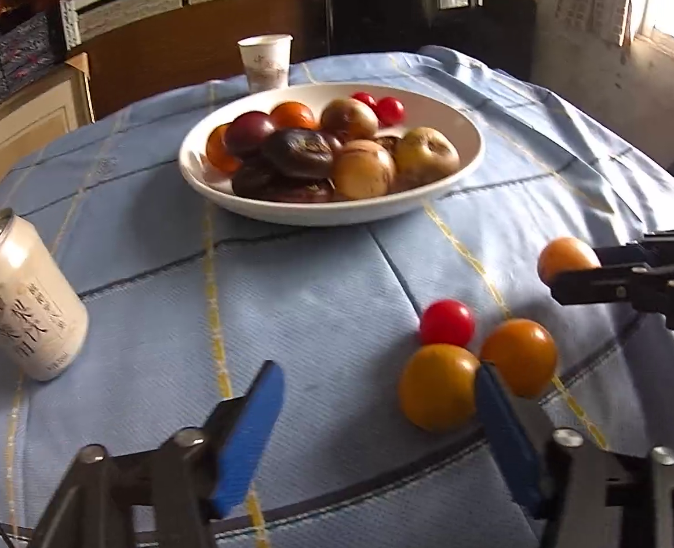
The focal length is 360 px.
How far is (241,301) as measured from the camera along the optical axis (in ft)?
0.646

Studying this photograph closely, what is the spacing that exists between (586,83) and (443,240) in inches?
61.24

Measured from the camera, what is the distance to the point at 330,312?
190mm

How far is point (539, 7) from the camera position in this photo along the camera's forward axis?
109.4 cm

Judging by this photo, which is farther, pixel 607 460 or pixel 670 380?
pixel 670 380

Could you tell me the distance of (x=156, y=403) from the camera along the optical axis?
0.155 m

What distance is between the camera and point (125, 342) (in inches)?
7.09

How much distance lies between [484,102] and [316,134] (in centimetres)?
30.4

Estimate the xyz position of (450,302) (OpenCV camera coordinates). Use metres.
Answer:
(0.054, 0.014, 0.164)

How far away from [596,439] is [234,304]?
206mm

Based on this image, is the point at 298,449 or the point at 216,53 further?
the point at 216,53

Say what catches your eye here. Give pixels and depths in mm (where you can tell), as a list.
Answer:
- tomato [447,322]: 157 mm
- paper cup [264,61]: 398 mm
- drink can [22,303]
- white bowl [268,207]: 200 mm

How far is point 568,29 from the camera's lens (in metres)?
1.038

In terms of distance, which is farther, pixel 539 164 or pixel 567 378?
pixel 539 164

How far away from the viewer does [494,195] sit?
0.266 meters

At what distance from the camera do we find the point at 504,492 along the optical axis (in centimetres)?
11.8

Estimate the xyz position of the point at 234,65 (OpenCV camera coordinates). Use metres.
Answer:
(-0.379, -0.725, 1.062)

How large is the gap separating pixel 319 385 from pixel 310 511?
0.059m
